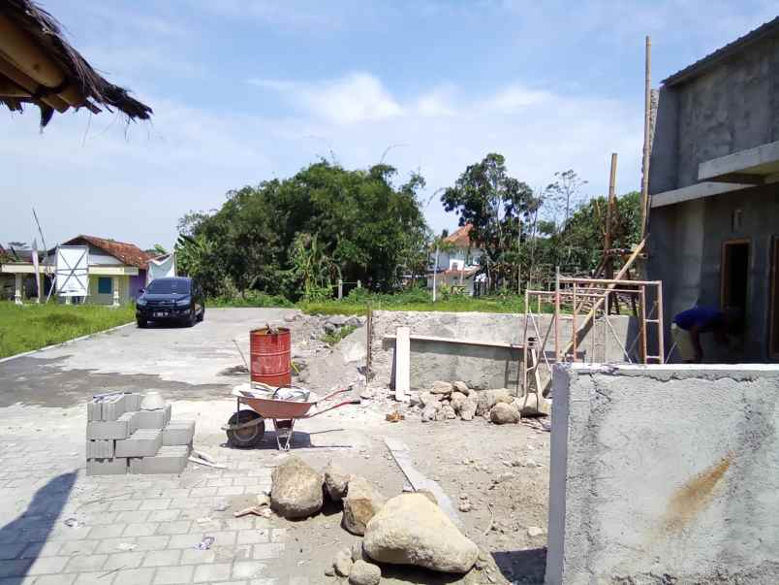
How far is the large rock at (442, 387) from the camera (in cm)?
964.8
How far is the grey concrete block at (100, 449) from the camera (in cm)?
562.9
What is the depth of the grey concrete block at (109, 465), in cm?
566.4
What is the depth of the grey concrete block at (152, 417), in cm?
599.6
